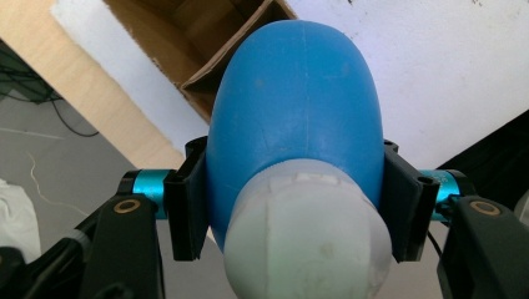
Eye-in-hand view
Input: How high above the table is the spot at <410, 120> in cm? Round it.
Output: 0 cm
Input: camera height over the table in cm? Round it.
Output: 38 cm
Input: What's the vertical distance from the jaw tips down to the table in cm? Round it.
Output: 27 cm
